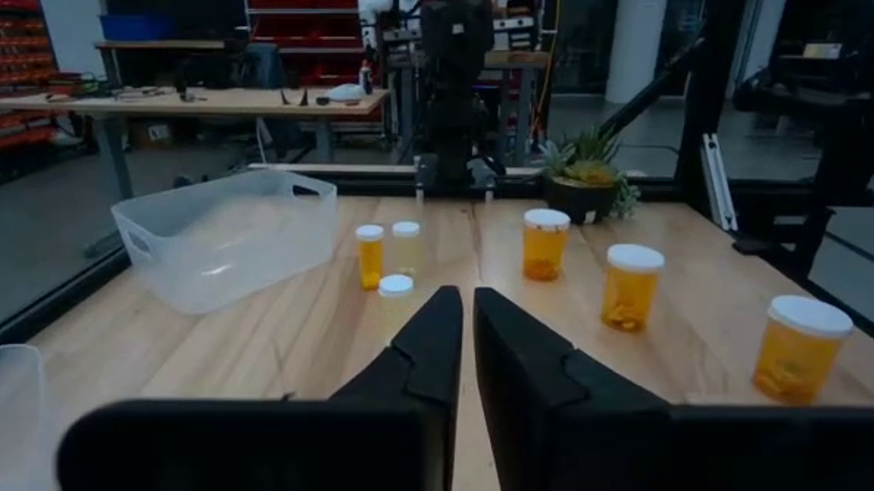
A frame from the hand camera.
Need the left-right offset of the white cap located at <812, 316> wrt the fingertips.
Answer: right by 253 millimetres
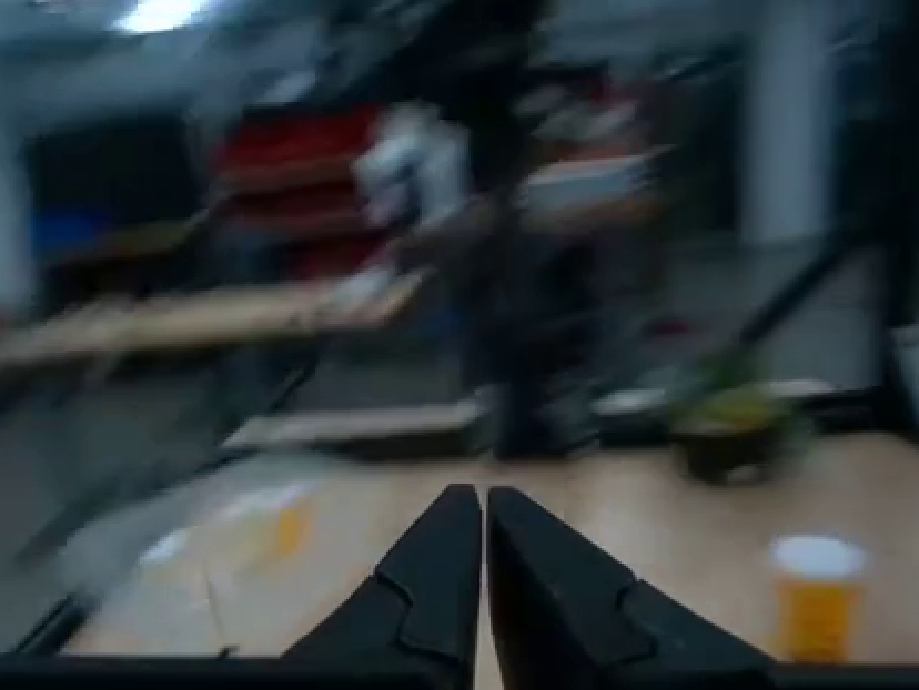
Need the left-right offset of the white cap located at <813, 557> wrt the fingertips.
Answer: right by 211 millimetres
